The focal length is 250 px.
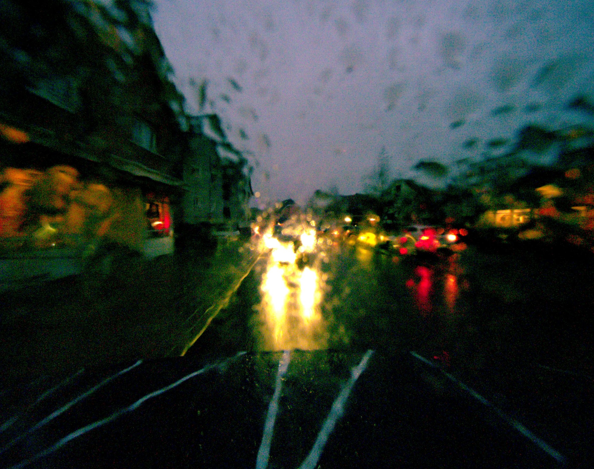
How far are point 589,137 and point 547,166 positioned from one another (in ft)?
10.5

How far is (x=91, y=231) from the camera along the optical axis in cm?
713

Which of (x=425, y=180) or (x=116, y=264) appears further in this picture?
(x=425, y=180)

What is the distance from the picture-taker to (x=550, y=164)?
23.8 meters

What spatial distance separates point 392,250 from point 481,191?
2727cm

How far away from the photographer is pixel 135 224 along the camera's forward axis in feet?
31.4

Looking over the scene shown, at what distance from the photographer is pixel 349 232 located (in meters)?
20.4

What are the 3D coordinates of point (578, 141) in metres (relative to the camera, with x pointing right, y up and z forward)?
(25.04, 8.28, 22.84)

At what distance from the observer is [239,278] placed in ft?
25.6

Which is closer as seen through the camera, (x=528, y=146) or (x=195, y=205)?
(x=195, y=205)

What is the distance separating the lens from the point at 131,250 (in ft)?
31.4

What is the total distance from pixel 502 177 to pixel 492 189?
3210 mm

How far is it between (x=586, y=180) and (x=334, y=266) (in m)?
27.7

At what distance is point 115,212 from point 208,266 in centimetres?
420

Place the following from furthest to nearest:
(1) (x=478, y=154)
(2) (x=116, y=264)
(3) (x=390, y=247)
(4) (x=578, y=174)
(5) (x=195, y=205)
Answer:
(1) (x=478, y=154), (4) (x=578, y=174), (5) (x=195, y=205), (3) (x=390, y=247), (2) (x=116, y=264)

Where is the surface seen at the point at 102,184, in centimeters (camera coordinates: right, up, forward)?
(-646, 166, 783)

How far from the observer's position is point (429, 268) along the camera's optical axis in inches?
432

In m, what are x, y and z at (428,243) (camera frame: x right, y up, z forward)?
(5.68, -0.36, 10.98)

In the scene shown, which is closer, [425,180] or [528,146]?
[528,146]

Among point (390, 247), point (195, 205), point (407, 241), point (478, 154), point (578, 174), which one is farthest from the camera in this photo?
point (478, 154)

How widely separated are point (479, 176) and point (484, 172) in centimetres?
75

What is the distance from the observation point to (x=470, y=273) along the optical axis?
8.29 meters

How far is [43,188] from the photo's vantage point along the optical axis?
6058mm
